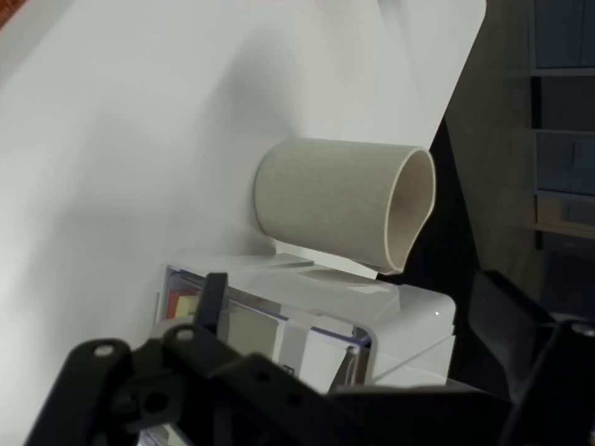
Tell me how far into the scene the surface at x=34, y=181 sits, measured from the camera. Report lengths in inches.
It's about 7.6 inches away.
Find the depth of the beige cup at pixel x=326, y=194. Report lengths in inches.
Maybe 11.0 inches.
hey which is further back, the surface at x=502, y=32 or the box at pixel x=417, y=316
The surface at x=502, y=32, it's more distant.
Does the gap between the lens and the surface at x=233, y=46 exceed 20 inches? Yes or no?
No.
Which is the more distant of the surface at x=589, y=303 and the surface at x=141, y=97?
My answer is the surface at x=589, y=303.
